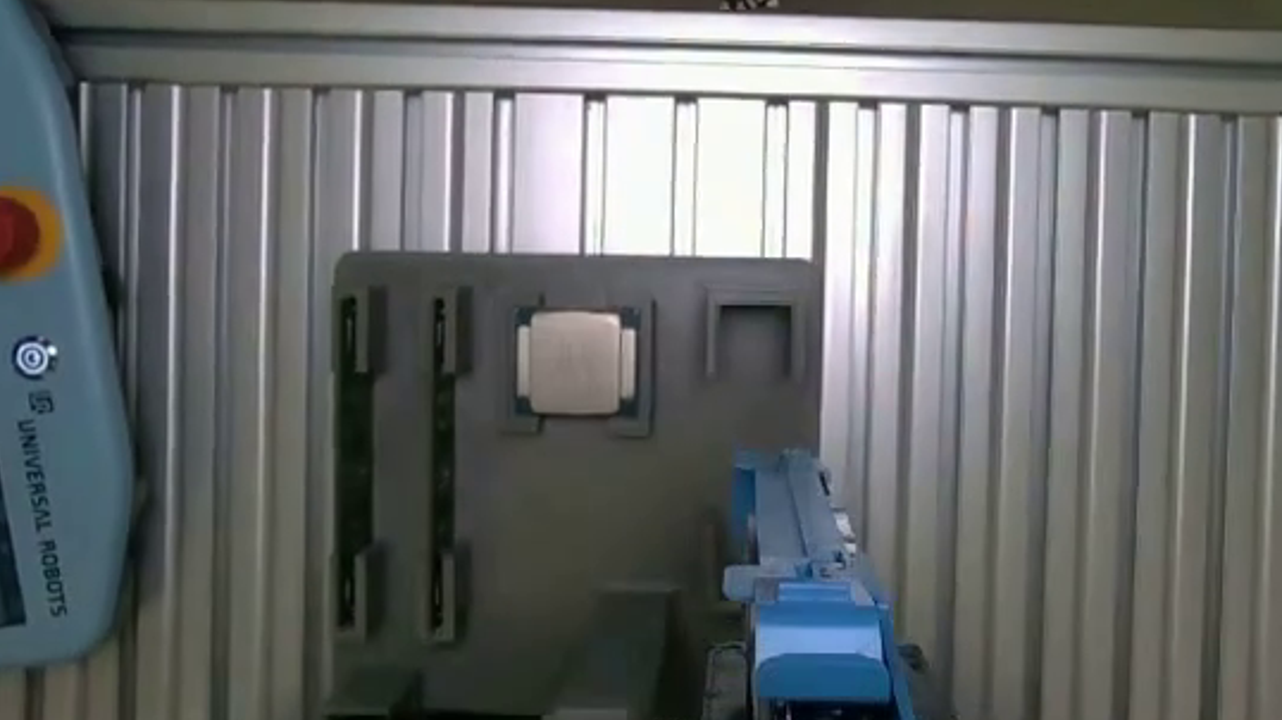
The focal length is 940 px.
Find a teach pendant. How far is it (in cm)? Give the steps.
Pixel: (29, 413)
Opposite edges: (57, 46), (57, 663)
Span in the image = 663 − 46 = 617 px
Actual span ≈ 24.8 cm
Distance from the camera = focal length × actual span ÷ span in the image = 940 × 24.8 ÷ 617 = 37.8 cm
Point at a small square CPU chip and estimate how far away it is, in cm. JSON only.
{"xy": [575, 365], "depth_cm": 38.6}
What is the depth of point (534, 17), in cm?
40.4
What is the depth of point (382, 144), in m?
0.403
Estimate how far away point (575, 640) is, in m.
0.398
